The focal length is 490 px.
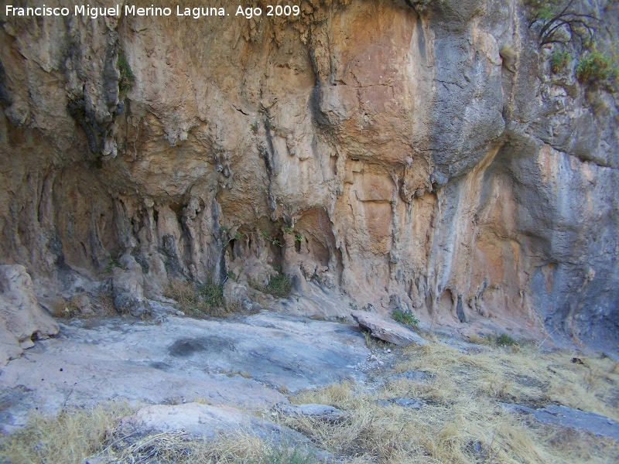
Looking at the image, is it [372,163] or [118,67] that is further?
[372,163]

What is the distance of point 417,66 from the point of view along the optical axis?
372 inches

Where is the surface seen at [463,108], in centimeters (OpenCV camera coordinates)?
(300, -241, 962)

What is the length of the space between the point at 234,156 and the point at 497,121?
545 cm

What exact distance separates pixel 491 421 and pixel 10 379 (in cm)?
462

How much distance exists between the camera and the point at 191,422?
3.84m

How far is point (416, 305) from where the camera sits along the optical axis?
414 inches

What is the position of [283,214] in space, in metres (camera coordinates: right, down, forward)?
(-0.51, -0.34, 9.65)

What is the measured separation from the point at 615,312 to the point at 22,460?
13.6m

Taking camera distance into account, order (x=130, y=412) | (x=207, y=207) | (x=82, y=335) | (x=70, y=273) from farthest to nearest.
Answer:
(x=207, y=207)
(x=70, y=273)
(x=82, y=335)
(x=130, y=412)

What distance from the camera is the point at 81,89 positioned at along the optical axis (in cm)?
646

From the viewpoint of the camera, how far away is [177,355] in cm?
600

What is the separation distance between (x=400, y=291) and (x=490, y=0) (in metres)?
6.05

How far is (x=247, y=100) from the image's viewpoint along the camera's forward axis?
8930 mm

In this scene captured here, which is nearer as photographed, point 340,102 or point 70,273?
point 70,273

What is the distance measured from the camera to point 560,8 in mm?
11195

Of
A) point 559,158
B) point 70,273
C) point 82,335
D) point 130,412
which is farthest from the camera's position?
point 559,158

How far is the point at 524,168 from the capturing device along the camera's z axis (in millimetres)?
11195

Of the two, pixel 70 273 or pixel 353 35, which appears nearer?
pixel 70 273

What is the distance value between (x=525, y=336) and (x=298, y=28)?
8137 millimetres

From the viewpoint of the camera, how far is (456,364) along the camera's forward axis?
23.4ft

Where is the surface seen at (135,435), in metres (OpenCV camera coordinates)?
(-1.29, 1.51, 3.65)

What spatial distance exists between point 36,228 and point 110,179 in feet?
4.41
